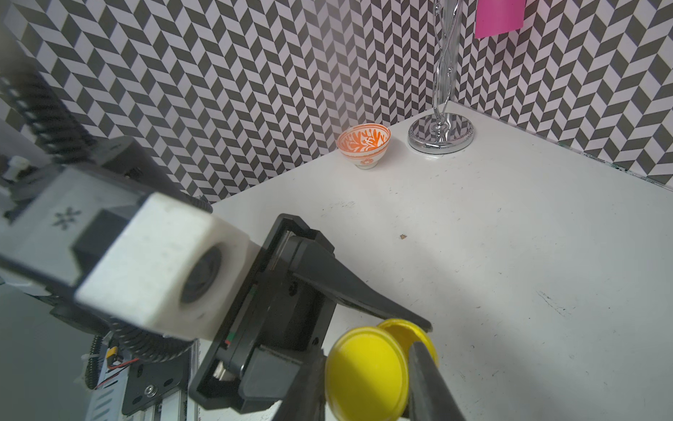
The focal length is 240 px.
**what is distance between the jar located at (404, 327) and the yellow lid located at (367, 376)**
2.9 cm

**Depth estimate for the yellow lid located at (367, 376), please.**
9.2 cm

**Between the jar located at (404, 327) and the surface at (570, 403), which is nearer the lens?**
the jar located at (404, 327)

